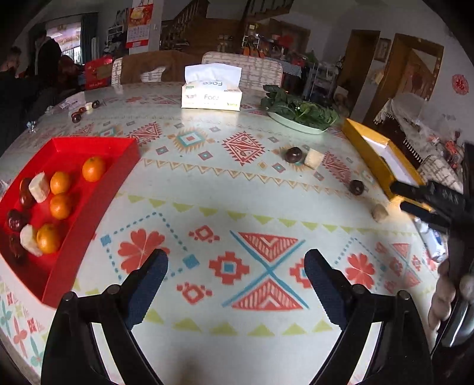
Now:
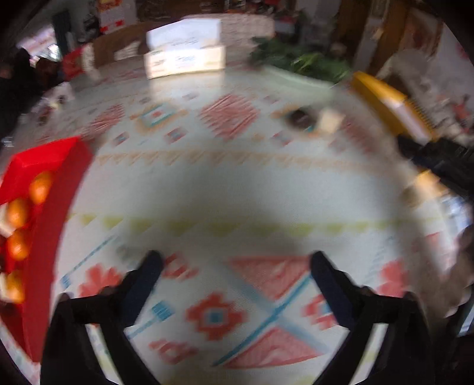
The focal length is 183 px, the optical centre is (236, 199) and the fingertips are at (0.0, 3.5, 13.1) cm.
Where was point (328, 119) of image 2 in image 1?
[314, 157]
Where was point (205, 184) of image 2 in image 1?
[226, 189]
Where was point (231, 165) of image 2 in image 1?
[243, 180]
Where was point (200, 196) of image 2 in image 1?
[222, 195]
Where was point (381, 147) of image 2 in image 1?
[356, 179]
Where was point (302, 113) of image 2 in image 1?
[295, 151]
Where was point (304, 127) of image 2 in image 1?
[295, 161]
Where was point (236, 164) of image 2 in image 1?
[247, 180]
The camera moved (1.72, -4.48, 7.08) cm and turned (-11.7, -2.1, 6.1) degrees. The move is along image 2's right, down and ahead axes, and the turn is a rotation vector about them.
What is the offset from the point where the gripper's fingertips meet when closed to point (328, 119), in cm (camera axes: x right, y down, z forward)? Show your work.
Same point in image 1: (314, 157)
Lens distortion: too large to triangulate
Depth ≈ 16.5 cm
Right of the camera ≈ 10.0 cm
Down from the camera ≈ -8.6 cm
Offset = (right, down, depth) - fingertips = (10.0, -8.6, 16.5) - (0.0, 3.5, 13.1) = (10.0, -12.1, 3.4) cm
If I closed now, would that point be between the fingertips? no
